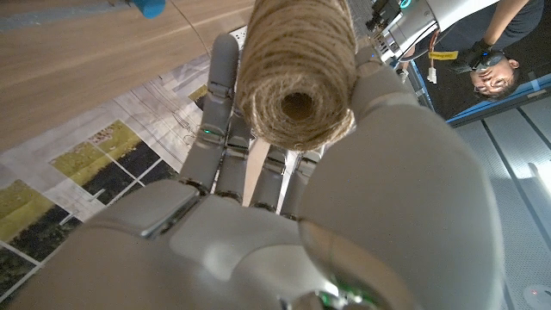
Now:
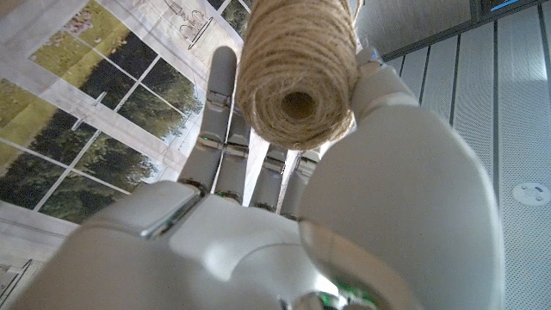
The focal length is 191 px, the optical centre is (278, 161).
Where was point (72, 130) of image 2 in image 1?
[60, 224]
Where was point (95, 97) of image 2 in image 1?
[93, 194]
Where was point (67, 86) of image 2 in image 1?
[72, 185]
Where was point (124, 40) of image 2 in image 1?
[134, 147]
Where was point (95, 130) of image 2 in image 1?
[81, 224]
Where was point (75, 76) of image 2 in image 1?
[82, 176]
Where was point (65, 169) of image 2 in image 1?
[34, 266]
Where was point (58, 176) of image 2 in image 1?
[25, 274]
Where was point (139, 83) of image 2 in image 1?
[137, 181]
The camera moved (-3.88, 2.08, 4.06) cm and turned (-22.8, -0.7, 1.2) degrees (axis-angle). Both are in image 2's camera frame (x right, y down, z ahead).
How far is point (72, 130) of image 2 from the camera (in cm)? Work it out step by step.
Match in image 1: (60, 224)
Lens distortion: small, but non-square pixels can throw off triangulation
Depth ≈ 34.1 cm
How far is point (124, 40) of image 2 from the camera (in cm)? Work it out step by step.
Match in image 1: (134, 147)
Lens distortion: small, but non-square pixels can throw off triangulation
Depth ≈ 38.6 cm
